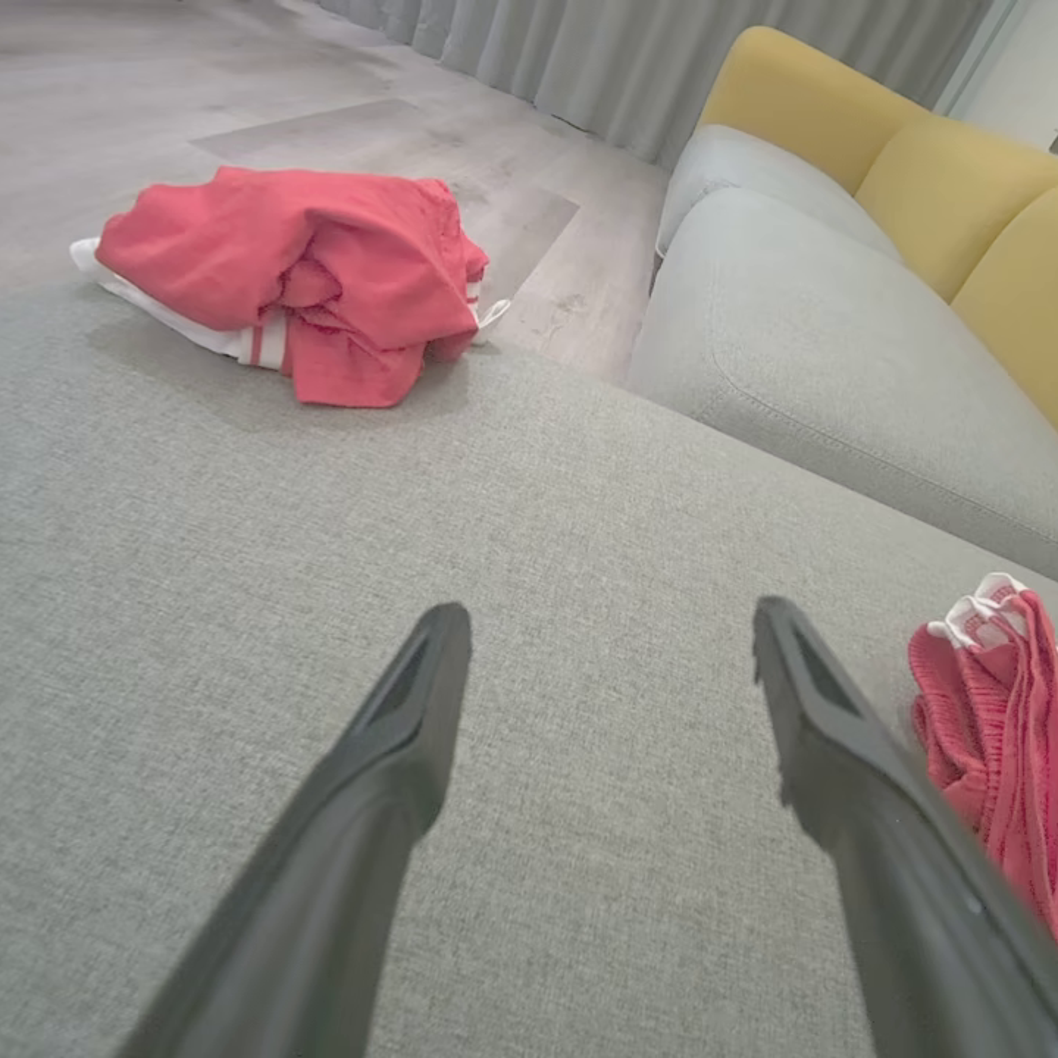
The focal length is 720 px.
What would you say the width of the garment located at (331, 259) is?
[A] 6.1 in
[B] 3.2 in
[B]
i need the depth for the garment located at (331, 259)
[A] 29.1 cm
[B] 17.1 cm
[A]
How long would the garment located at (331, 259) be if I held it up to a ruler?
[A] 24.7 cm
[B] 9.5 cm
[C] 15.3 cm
[C]
